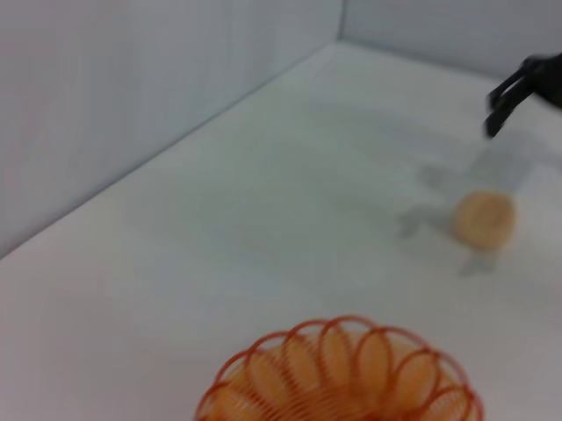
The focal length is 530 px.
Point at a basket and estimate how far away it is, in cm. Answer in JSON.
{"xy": [342, 378], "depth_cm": 38.8}
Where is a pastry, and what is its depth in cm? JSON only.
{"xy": [483, 220], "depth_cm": 53.6}
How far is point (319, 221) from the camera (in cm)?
56.4
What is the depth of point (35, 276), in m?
0.465
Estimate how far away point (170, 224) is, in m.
0.538
